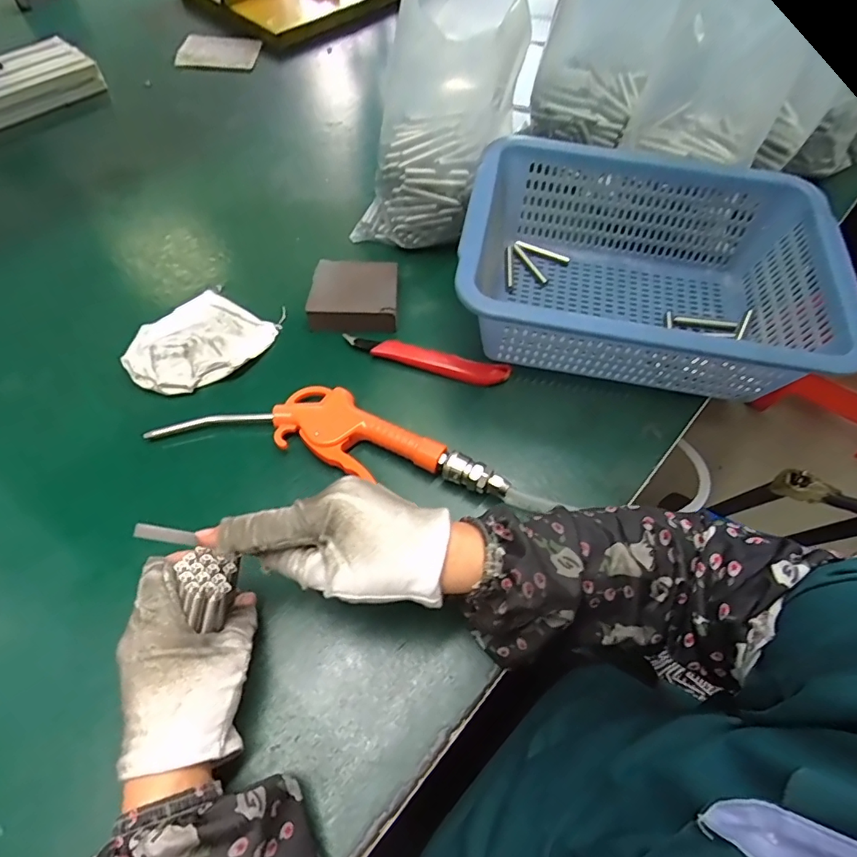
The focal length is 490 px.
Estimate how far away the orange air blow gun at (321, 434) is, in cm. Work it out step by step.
Edge pixels: (151, 430), (508, 494)
Physical span across the view: about 29.2 cm
Apparent span = sqrt((508 - 151)^2 + (494 - 430)^2) = 363 px
Distance from the camera = focal length * physical span / apparent span = 490 * 29.2 / 363 = 39.4 cm
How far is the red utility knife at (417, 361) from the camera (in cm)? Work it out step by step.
Edge pixels: (343, 337), (511, 375)
Physical span across the view: about 15.5 cm
Apparent span = sqrt((511 - 343)^2 + (375 - 337)^2) = 172 px
Distance from the camera = focal length * physical span / apparent span = 490 * 15.5 / 172 = 44.2 cm
